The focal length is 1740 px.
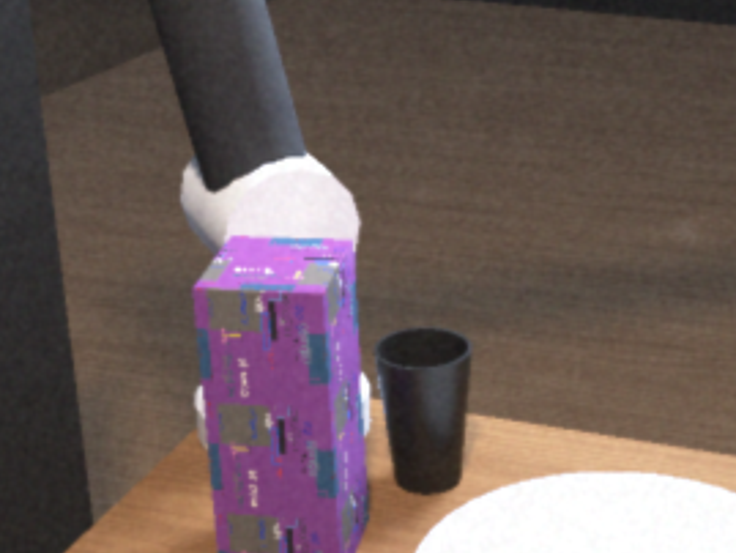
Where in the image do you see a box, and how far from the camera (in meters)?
(283, 409), 1.035 meters

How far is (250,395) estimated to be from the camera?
1.036m

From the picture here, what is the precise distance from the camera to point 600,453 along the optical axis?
121.9 centimetres

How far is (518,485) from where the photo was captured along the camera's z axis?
114.8cm

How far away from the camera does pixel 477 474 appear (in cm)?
119.9

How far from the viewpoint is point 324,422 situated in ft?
3.389

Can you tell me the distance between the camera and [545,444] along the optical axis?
1234mm

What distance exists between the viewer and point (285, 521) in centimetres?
106.6

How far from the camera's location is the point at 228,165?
115.0cm
